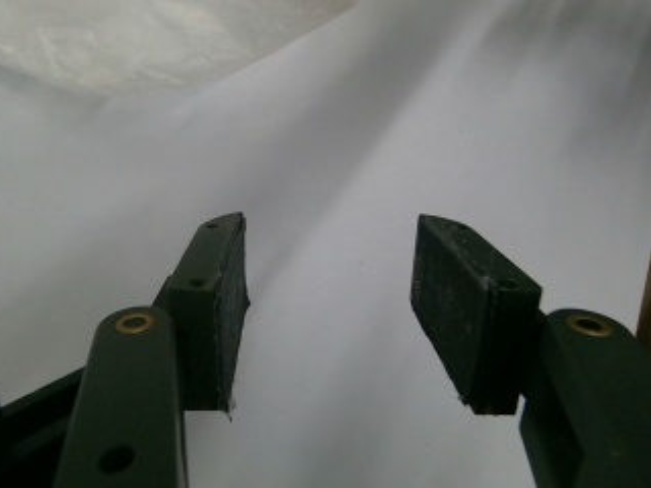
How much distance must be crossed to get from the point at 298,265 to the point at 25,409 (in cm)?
10.5

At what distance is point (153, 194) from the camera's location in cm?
14.9

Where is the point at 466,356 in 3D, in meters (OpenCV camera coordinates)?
(0.025, 0.020, 0.082)

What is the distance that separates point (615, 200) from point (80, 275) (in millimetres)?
250

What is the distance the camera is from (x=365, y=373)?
0.505 ft

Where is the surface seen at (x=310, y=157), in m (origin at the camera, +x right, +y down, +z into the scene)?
(-0.007, -0.035, 0.179)

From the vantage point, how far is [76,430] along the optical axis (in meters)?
0.050

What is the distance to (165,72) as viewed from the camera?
13.5 cm

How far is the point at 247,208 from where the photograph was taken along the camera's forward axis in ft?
0.526

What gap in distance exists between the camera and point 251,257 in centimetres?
15.4

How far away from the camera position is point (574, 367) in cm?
6.5

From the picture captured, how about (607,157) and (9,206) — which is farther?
(607,157)

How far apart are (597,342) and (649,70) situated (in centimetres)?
30.9

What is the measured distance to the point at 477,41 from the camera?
24.8cm

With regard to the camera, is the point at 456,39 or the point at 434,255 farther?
the point at 456,39

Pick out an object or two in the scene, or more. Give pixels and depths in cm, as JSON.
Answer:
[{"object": "bag", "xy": [131, 41], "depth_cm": 12.9}]

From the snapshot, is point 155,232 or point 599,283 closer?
point 155,232

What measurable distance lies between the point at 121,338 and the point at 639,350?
0.078 meters
